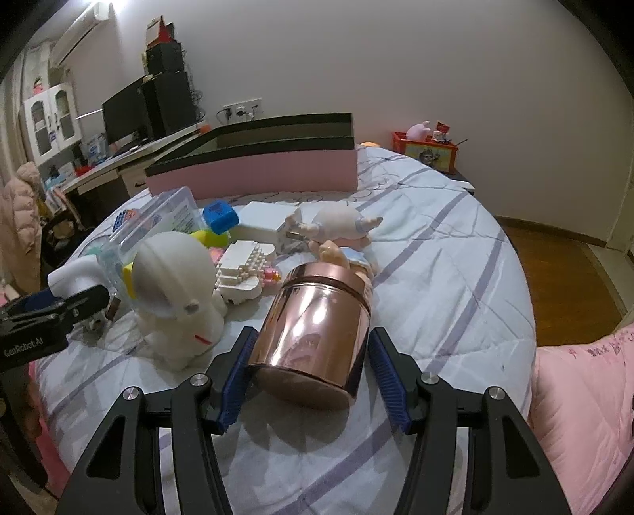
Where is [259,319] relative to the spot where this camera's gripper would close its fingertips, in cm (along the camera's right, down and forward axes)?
(-3.1, -1.0, 0.6)

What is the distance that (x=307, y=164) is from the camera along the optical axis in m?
0.232

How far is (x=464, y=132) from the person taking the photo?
1.041m

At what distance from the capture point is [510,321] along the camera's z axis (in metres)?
0.111

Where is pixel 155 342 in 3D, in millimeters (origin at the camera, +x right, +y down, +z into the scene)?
(-81, 36, 103)

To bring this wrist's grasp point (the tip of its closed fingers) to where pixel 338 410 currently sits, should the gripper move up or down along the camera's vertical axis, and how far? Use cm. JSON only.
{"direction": "down", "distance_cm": 2.3}

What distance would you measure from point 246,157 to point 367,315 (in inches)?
8.39

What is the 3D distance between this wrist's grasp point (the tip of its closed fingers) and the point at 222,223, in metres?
0.095

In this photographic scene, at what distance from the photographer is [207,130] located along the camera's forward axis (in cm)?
114.2

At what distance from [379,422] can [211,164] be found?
0.922ft

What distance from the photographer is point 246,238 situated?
0.184m

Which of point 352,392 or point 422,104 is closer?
point 352,392

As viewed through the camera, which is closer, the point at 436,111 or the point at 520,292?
the point at 520,292

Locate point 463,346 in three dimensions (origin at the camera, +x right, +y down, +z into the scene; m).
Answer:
(0.079, 0.039, 0.107)

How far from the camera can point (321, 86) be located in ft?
3.365

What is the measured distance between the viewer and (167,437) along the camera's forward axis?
0.262 ft

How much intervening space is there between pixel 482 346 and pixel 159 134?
1.451 m

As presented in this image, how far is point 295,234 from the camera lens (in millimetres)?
183

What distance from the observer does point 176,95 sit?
91.0cm

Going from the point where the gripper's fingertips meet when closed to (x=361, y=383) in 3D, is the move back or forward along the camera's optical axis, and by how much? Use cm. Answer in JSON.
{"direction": "back", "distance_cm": 2.8}

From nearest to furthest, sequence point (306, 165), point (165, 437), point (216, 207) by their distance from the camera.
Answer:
1. point (165, 437)
2. point (216, 207)
3. point (306, 165)

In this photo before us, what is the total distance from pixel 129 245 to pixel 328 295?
0.400 feet

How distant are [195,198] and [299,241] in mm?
177

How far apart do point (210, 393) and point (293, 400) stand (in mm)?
39

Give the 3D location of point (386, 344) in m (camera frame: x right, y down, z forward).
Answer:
(0.030, 0.030, 0.094)

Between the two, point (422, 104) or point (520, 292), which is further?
point (422, 104)

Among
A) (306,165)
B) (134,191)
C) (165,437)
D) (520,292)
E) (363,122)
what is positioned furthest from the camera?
(363,122)
